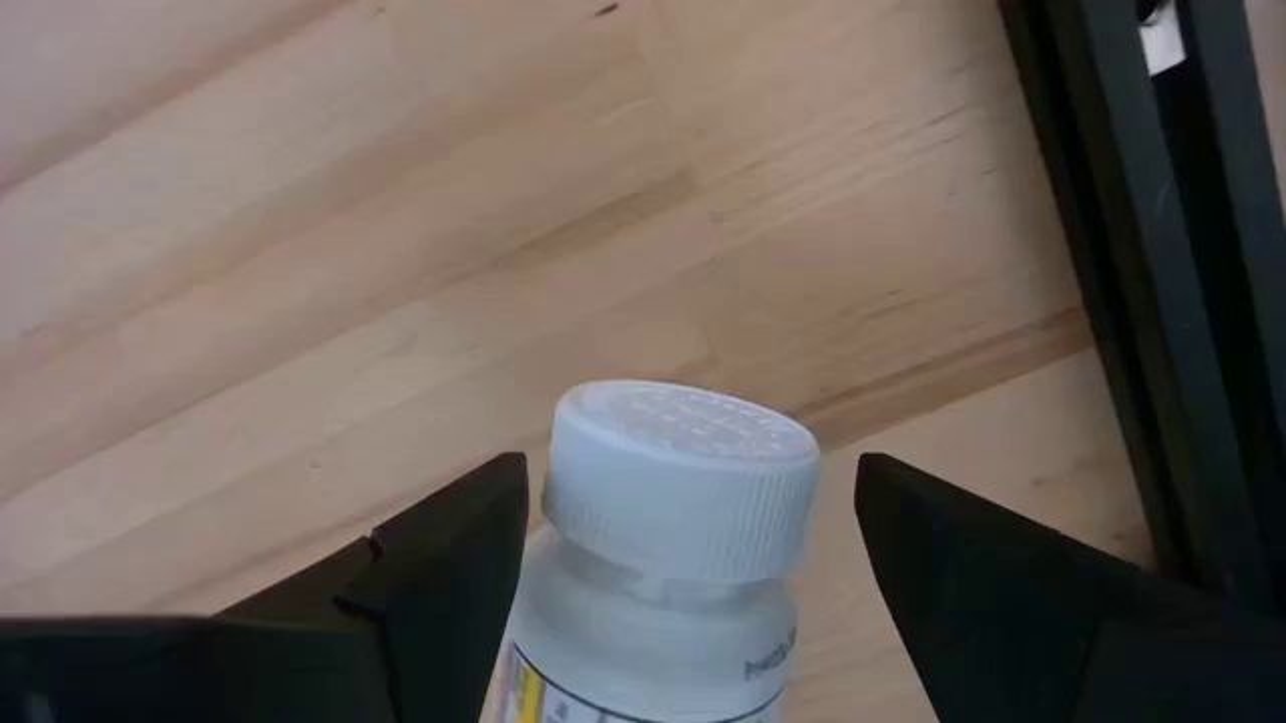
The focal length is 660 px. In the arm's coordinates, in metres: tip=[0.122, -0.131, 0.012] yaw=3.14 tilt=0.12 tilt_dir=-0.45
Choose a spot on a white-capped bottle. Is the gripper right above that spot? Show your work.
White-capped bottle: at (674, 511)
Spot straight below the gripper: (701, 478)
Offset right in the image ≈ -0.003 m
Offset up in the image ≈ 0.003 m
Image right, in the arm's axes = (cos(yaw), sin(yaw)) = (cos(3.14), sin(3.14)) = (-1.000, 0.002)
Image up, in the arm's axes = (-sin(yaw), cos(yaw)) = (-0.002, -1.000)
Move = offset right · image right + offset up · image up = -0.003 · (-1.000, 0.002) + 0.003 · (-0.002, -1.000) = (0.003, -0.003) m
New position = tip + move = (0.122, -0.131) + (0.003, -0.003) = (0.125, -0.134) m
Distance to move = √(0.003² + (-0.003)²) = 0.004 m
Lined up (within 0.02 m)? 0.004 < 0.02, so yes
